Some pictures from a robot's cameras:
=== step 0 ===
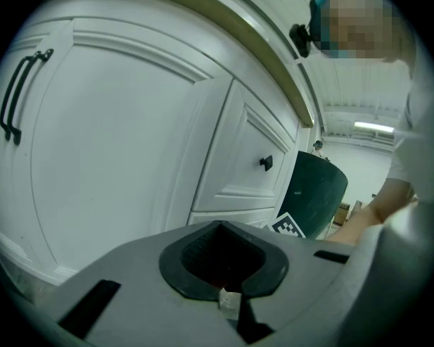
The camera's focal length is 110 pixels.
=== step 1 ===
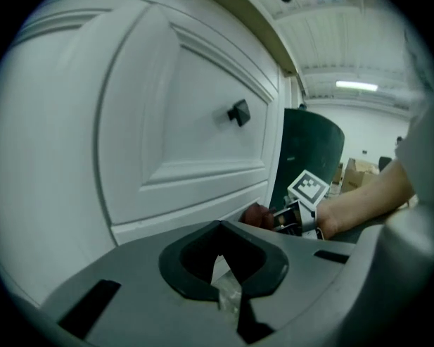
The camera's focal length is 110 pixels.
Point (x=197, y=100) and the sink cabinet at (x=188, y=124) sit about 0.03 metres from each other.
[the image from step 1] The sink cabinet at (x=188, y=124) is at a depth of 0.10 metres.
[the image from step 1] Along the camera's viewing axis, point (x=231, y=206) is 0.16 metres out.
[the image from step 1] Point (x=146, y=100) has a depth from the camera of 0.06 metres.
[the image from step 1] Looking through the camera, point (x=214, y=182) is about 0.13 metres away.
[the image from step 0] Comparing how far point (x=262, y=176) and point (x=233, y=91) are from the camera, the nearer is point (x=233, y=91).
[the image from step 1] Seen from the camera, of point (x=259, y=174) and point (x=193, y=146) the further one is point (x=259, y=174).
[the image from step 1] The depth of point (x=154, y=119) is 0.07 metres.
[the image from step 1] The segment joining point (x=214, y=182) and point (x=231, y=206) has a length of 0.06 metres.
